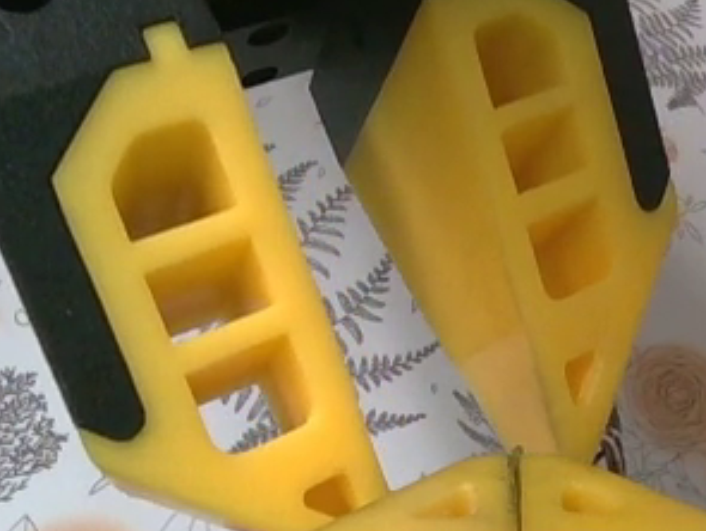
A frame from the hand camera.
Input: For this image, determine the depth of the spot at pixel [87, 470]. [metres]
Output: ~0.291 metres
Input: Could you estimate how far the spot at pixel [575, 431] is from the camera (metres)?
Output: ~0.115 metres
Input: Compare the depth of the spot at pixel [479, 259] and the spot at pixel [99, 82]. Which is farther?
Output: The spot at pixel [479, 259]
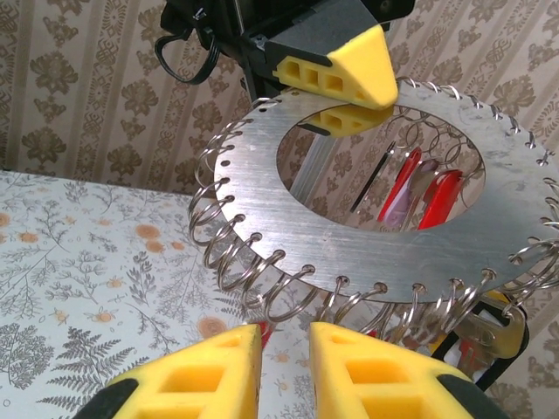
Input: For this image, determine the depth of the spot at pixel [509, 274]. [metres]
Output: ~0.102 metres
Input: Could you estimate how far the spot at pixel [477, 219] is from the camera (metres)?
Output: ~0.116 metres
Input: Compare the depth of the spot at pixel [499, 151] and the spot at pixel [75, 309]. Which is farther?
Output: The spot at pixel [75, 309]
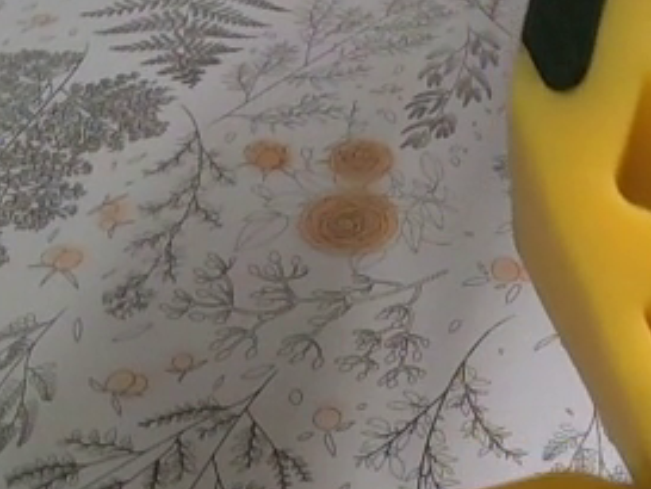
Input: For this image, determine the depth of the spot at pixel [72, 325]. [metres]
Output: ~0.338 metres
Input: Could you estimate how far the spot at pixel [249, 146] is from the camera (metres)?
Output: ~0.414 metres
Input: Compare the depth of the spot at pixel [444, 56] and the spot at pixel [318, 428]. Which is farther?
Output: The spot at pixel [444, 56]
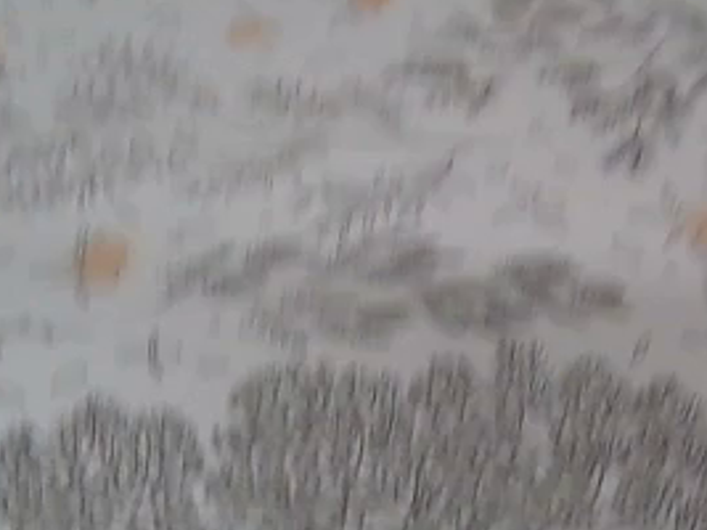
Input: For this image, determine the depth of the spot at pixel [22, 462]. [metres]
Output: ~0.215 metres
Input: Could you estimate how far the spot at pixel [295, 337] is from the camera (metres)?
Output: ~0.233 metres
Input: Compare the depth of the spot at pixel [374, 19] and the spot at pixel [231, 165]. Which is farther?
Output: The spot at pixel [374, 19]
